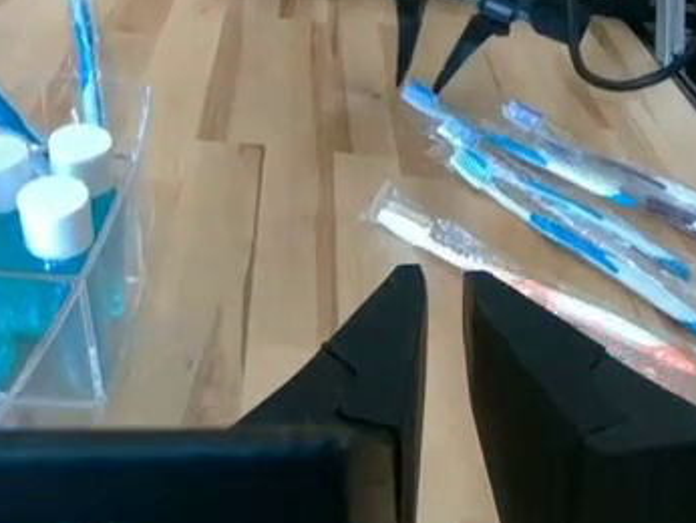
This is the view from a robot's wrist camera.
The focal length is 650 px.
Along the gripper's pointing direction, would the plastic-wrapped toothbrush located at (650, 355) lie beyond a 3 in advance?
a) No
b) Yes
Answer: b
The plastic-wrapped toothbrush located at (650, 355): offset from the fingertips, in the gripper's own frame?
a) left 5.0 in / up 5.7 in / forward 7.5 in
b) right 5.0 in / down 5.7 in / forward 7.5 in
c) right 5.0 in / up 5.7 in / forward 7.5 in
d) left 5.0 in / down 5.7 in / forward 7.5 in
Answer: b
